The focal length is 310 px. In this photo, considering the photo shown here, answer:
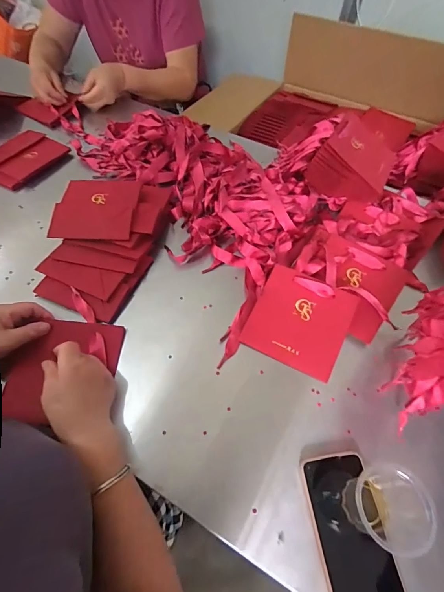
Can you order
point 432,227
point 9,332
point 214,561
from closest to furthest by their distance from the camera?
point 9,332 → point 432,227 → point 214,561

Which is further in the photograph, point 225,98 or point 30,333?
point 225,98

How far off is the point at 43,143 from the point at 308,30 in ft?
2.569

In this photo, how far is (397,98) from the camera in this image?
93.8 centimetres

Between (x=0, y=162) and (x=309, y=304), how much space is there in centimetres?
69.9

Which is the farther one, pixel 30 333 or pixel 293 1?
pixel 293 1

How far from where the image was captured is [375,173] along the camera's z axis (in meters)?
0.597

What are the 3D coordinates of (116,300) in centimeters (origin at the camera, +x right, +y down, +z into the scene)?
(-16.4, 0.7, 49.3)

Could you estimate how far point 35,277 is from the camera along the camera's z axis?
52.8 cm

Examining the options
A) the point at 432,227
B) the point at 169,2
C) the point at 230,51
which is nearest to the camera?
the point at 432,227

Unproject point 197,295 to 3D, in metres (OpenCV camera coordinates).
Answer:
(-0.041, -0.001, 0.518)

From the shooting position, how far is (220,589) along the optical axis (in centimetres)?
91.6

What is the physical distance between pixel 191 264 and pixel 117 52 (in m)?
0.809

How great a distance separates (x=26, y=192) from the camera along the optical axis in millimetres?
648

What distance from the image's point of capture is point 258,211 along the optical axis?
56.5 cm

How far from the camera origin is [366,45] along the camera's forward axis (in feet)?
2.800

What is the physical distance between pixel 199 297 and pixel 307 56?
0.878 metres

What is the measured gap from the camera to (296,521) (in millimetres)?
475

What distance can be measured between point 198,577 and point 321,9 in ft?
6.053

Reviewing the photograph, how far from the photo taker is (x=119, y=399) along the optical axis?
44.2 centimetres

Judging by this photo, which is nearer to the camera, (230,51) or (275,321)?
(275,321)

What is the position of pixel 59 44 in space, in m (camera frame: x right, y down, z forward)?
(-0.477, -0.742, 0.913)

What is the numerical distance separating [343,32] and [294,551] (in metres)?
1.174
